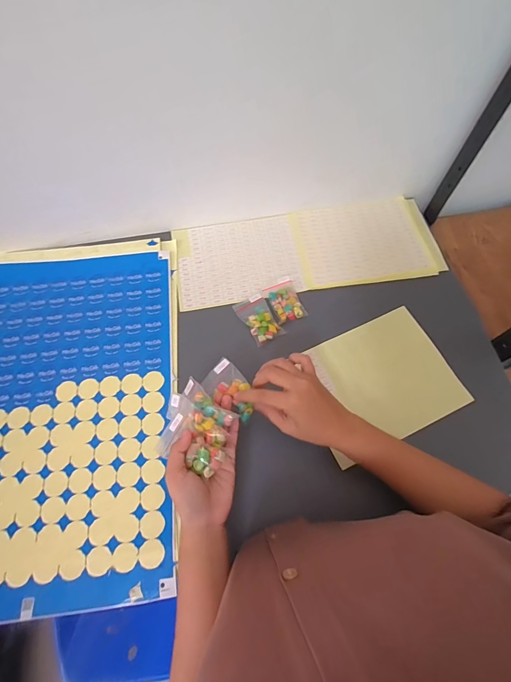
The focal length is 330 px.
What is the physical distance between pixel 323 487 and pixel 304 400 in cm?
15.8

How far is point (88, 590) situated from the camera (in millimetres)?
356

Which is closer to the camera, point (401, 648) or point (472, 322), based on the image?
point (401, 648)

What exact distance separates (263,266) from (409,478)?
37.5 centimetres

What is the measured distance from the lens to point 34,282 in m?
0.539

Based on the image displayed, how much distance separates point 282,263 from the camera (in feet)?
1.809

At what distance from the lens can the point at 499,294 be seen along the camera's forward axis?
56.3cm

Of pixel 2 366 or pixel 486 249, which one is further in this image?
pixel 486 249

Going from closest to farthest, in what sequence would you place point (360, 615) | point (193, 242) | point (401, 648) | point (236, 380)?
point (401, 648)
point (360, 615)
point (236, 380)
point (193, 242)

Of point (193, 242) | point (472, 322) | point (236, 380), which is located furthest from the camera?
point (193, 242)

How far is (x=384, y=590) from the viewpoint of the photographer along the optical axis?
0.208 meters

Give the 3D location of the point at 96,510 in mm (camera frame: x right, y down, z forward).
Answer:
(-195, 208, 394)

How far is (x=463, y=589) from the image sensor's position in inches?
7.49

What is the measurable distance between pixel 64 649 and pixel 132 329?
2.828ft

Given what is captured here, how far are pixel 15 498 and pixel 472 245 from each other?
815 mm

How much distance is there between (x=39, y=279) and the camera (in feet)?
1.773

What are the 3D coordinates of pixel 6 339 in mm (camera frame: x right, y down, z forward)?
(-374, -1, 495)

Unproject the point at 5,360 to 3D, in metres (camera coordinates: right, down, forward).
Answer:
(-0.367, 0.029, 0.480)

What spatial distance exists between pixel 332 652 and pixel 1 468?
1.440 feet

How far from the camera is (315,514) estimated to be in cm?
41.4

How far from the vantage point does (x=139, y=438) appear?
42.7 centimetres

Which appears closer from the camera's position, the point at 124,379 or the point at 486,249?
the point at 124,379
